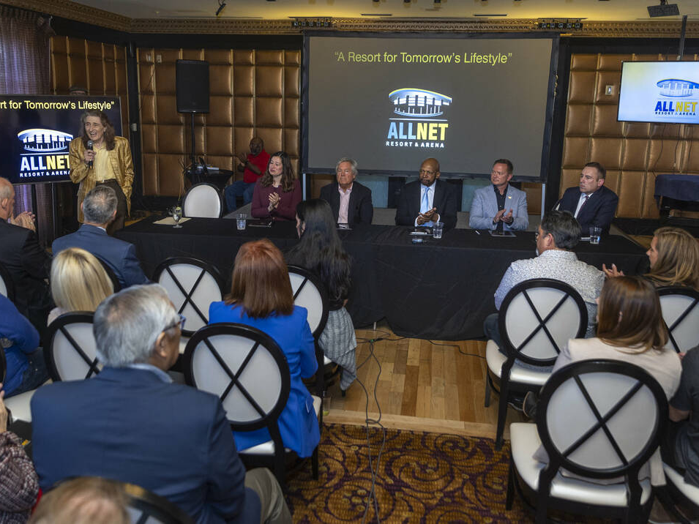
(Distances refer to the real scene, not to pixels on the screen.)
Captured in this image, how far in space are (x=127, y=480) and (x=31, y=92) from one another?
7014 millimetres

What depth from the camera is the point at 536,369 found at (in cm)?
279

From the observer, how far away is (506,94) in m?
6.86

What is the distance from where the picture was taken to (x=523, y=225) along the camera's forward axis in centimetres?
514

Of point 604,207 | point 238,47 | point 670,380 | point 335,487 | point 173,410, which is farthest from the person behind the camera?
point 238,47

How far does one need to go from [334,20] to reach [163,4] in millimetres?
2422

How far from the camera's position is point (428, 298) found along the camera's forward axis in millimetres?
4258

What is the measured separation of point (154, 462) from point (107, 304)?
0.42 meters

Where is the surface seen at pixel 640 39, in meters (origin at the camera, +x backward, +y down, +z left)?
(-7.98, -3.12, -4.06)

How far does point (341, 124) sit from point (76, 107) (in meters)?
2.97

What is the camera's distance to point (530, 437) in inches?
85.5

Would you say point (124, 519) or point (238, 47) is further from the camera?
point (238, 47)

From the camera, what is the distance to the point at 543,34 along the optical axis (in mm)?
6628

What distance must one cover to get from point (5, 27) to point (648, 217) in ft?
28.2

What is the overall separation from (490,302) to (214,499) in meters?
3.07

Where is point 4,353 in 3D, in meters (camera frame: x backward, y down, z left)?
(-2.21, 0.33, 1.27)

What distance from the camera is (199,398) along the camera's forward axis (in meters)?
1.33

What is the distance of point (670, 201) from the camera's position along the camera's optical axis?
290 inches

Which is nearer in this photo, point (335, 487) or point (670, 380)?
point (670, 380)

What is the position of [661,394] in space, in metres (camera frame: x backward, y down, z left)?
(-1.74, 0.40, -0.95)

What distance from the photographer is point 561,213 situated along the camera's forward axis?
309cm

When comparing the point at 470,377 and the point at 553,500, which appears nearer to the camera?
the point at 553,500

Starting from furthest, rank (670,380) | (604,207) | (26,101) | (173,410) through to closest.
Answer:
(26,101) → (604,207) → (670,380) → (173,410)
